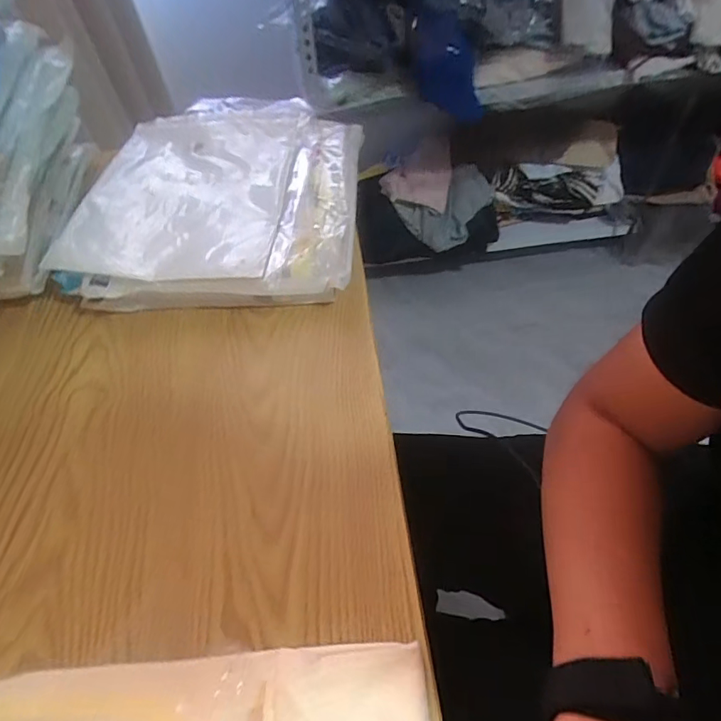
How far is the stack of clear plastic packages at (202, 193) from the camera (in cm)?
56.3
